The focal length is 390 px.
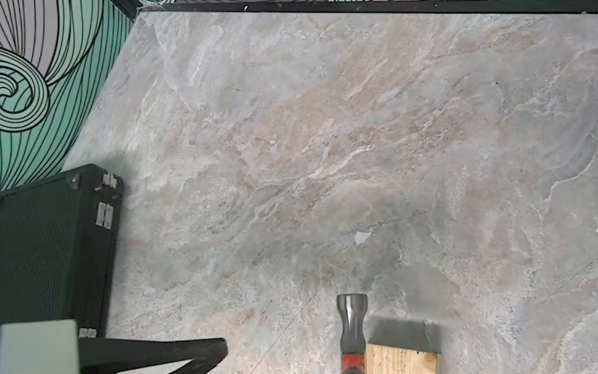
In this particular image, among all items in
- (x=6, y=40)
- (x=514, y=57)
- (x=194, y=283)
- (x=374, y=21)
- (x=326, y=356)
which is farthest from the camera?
(x=6, y=40)

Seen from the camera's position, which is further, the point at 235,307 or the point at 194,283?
the point at 194,283

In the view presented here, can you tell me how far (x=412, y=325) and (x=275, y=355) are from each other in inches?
6.25

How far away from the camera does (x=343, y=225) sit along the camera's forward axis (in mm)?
474

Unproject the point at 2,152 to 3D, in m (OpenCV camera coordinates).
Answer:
(-0.479, -0.052, 0.712)

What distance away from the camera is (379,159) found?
48.7 centimetres

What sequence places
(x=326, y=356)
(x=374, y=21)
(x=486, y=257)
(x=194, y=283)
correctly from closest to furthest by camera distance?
(x=486, y=257) → (x=326, y=356) → (x=194, y=283) → (x=374, y=21)

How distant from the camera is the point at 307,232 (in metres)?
0.490

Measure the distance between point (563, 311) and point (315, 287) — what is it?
257 mm

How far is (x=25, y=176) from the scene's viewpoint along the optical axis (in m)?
0.742

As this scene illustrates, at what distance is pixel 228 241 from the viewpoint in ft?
1.751

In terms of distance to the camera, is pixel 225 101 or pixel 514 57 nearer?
pixel 514 57

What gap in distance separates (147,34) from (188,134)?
259 millimetres

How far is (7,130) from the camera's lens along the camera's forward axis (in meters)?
0.714

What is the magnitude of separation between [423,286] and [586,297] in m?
0.154

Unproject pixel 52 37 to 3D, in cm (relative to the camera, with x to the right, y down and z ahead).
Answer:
(-42.2, -24.2, 74.9)

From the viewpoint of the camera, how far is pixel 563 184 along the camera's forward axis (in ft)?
1.274

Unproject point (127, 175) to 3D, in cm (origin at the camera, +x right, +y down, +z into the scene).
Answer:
(-26.3, -1.6, 65.6)

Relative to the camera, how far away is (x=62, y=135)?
2.574 feet

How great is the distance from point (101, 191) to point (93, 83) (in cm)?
30.6

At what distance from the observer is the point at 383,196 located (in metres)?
0.467

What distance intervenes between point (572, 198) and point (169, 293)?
0.496m

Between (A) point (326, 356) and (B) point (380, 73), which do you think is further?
(B) point (380, 73)
